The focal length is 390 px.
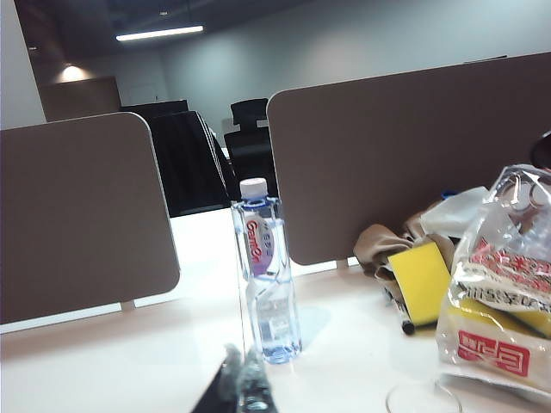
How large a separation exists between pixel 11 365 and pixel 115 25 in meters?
5.96

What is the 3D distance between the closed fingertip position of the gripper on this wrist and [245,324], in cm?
52.7

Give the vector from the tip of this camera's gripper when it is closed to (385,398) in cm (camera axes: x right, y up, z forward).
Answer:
(11.8, -16.4, 31.3)

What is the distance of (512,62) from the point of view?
0.67 metres

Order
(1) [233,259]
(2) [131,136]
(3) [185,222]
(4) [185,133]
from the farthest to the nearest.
(4) [185,133] > (3) [185,222] > (1) [233,259] > (2) [131,136]

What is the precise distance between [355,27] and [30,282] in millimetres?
5127

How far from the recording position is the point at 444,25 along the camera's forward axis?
444.9 cm

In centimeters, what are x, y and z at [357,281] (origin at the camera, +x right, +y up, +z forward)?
(13.6, -13.5, 68.9)

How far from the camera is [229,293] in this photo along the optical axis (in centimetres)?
71.8

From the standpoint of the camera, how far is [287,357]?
19.48 inches

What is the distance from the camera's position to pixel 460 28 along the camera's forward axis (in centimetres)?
438.3

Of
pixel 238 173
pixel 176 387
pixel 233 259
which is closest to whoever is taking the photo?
pixel 176 387

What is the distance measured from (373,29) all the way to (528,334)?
5.13m

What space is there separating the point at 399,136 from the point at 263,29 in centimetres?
530.5

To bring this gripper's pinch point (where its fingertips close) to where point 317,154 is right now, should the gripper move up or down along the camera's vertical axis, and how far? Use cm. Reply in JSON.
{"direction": "up", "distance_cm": 12.6}

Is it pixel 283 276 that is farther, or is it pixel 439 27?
pixel 439 27

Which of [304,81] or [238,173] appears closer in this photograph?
[238,173]

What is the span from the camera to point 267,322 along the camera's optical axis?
492 millimetres

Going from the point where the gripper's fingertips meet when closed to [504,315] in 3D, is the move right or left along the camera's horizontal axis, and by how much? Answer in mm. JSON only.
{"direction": "right", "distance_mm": 230}

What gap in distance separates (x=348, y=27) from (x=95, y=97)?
353.9cm

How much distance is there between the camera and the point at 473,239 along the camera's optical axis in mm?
478

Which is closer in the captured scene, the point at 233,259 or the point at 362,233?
the point at 362,233

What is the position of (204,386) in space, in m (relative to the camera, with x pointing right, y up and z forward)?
(-0.091, -0.217, 0.470)

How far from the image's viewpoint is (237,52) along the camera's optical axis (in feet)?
18.22

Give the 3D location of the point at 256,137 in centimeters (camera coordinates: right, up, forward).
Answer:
(-17.5, 49.1, 282.1)

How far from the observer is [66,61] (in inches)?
204.55

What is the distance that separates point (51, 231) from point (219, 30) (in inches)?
216.88
